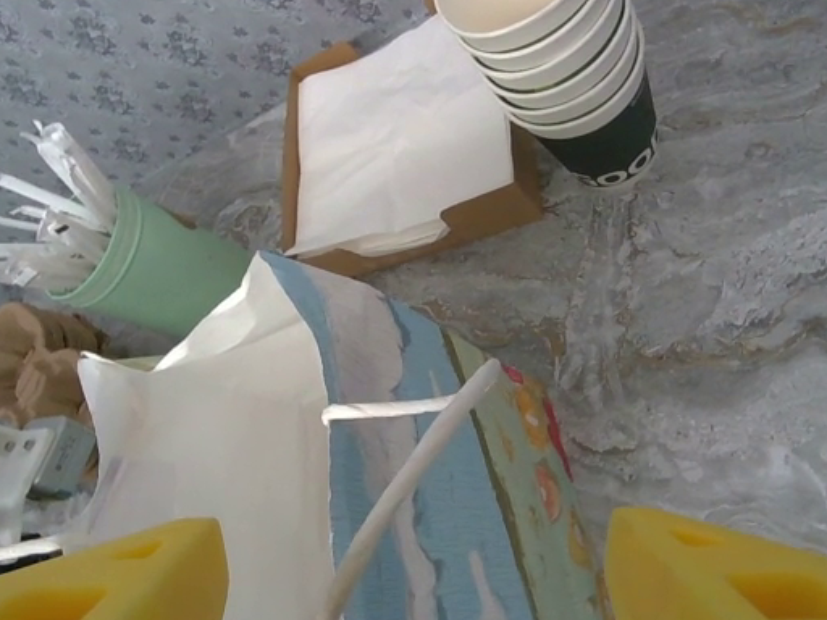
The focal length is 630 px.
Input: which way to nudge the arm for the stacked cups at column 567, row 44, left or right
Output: right
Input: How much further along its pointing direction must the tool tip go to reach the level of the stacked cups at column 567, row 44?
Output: ~10.2 inches
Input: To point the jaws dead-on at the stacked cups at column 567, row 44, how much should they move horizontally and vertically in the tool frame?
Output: right by 3.0 inches; up by 2.2 inches
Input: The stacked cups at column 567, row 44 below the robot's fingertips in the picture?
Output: no
